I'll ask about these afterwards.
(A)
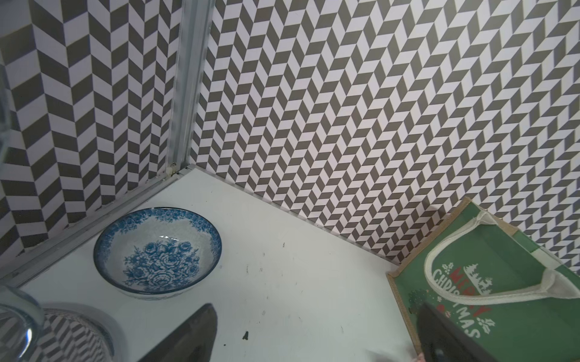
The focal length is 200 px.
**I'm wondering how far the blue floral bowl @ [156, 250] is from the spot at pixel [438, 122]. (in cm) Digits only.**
54.3

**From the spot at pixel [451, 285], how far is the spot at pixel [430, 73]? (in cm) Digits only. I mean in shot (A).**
36.2

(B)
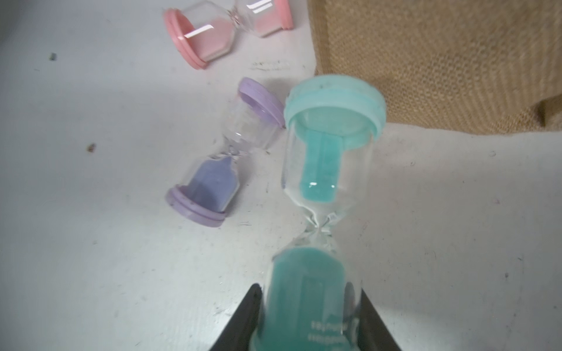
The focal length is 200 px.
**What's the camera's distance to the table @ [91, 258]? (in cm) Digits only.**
17.5

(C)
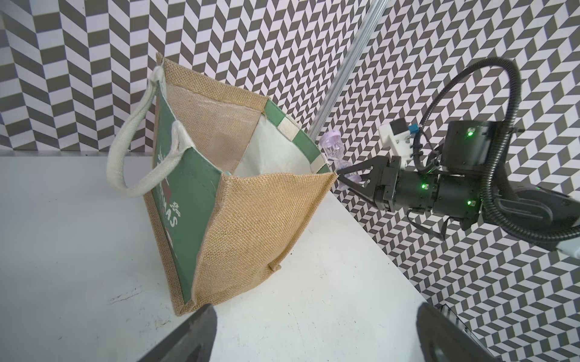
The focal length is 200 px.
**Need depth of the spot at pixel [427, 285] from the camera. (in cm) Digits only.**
63.2

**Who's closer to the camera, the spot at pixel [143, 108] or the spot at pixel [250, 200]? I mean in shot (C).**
spot at pixel [250, 200]

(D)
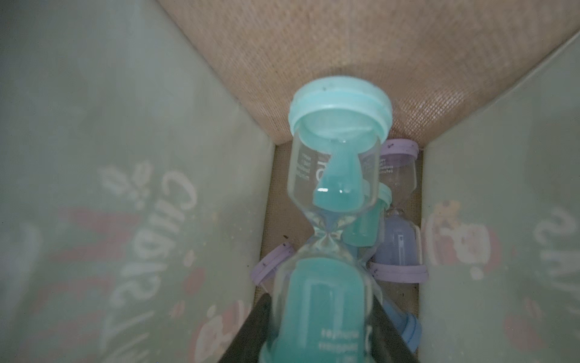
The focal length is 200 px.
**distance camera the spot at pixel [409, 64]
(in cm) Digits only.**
9.0

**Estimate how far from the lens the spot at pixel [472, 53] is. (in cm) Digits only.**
8.1

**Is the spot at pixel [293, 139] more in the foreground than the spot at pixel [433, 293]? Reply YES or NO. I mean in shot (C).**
YES.

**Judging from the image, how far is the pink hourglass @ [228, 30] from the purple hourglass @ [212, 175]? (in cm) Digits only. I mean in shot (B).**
12.5

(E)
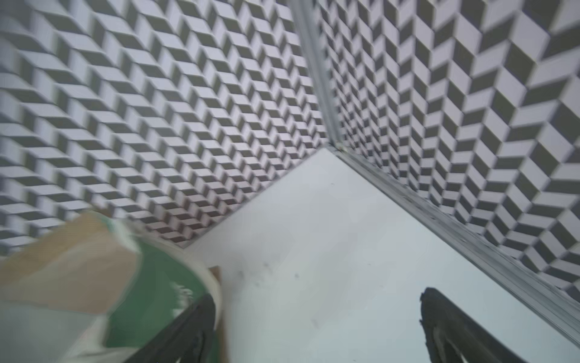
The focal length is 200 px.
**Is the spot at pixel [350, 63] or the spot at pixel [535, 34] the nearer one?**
spot at pixel [535, 34]

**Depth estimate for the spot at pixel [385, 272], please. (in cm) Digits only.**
30.7

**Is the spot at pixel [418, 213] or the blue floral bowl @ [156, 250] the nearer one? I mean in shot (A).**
blue floral bowl @ [156, 250]

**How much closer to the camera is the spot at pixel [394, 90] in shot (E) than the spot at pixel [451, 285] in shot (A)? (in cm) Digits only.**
4.9

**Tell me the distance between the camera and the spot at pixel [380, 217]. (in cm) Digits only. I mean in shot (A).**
51.2

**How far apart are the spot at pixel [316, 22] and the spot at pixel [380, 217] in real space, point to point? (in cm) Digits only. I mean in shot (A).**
41.6

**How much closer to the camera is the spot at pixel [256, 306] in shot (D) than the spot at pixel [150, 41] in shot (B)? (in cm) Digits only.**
12.6

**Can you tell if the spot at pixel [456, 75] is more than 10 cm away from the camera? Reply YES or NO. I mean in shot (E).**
YES.

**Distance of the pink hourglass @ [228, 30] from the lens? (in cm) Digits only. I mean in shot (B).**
17.5

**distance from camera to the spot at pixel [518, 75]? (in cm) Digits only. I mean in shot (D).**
8.8

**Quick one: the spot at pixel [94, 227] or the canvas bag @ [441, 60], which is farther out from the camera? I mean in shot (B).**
spot at pixel [94, 227]

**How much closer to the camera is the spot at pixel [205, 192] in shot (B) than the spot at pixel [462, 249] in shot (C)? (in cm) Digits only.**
42.1

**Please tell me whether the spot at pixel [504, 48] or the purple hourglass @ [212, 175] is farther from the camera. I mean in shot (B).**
purple hourglass @ [212, 175]

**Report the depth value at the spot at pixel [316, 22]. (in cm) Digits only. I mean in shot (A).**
35.3

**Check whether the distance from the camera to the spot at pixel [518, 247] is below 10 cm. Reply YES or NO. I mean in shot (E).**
NO.

